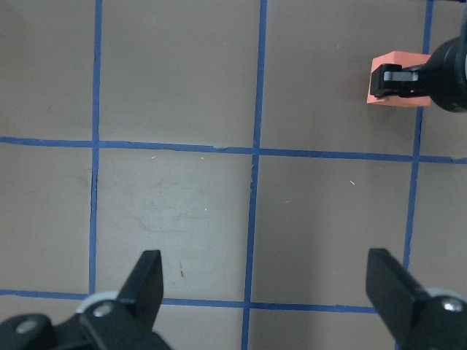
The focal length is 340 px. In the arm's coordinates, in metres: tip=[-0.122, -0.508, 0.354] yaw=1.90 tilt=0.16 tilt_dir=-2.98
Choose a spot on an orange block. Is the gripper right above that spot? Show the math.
Orange block: pixel (399, 57)
Going straight down, the gripper lands at: (246, 188)
Error right in the picture ≈ 0.203 m
Error up in the picture ≈ 0.175 m
Picture right, in the arm's axes = (cos(yaw), sin(yaw)) = (cos(1.90), sin(1.90)) = (-0.323, 0.946)
Picture up, in the arm's axes = (-sin(yaw), cos(yaw)) = (-0.946, -0.323)
Move = error right * picture right + error up * picture up = 0.203 * (-0.323, 0.946) + 0.175 * (-0.946, -0.323) = (-0.231, 0.136) m
Target = tip + move = (-0.122, -0.508) + (-0.231, 0.136) = (-0.353, -0.372) m
Distance to move = sqrt((-0.231)^2 + 0.136^2) = 0.268 m
Lined up (within 0.02 m)? 0.268 >= 0.02, so no
